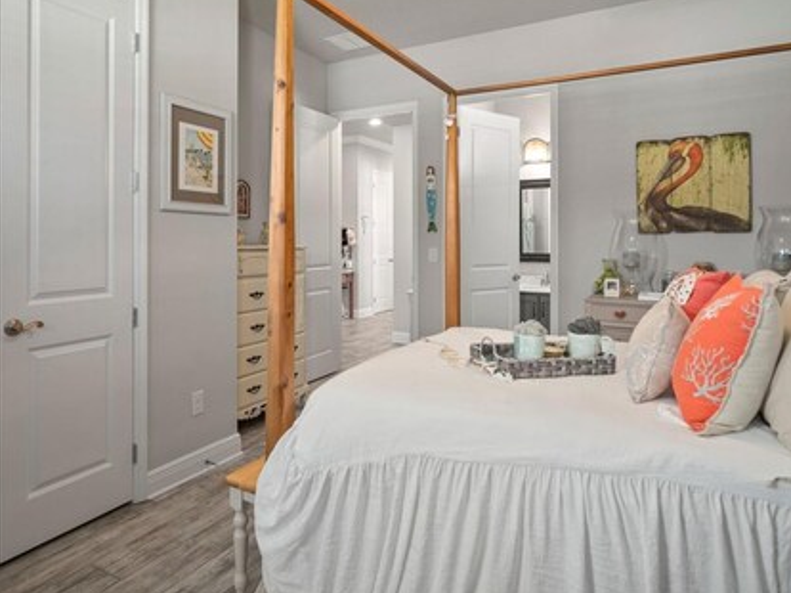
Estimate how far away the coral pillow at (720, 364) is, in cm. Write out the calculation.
Edge pixels: (763, 272), (708, 435)
Physical size ≈ 39.3 cm
Size in pixels = √((763 - 708)² + (435 - 272)²) = 172 px
Focal length ≈ 530 px
Depth = focal length · physical size / size in pixels = 530 · 39.3 / 172 = 121.1 cm
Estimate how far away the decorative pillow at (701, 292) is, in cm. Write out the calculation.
Edge pixels: (730, 272), (687, 318)
Physical size ≈ 18.9 cm
Size in pixels = √((730 - 687)² + (318 - 272)²) = 63 px
Depth = focal length · physical size / size in pixels = 530 · 18.9 / 63 = 159.0 cm
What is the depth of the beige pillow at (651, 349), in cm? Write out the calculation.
Edge pixels: (669, 297), (637, 402)
Physical size ≈ 29.6 cm
Size in pixels = √((669 - 637)² + (402 - 297)²) = 110 px
Depth = focal length · physical size / size in pixels = 530 · 29.6 / 110 = 142.6 cm
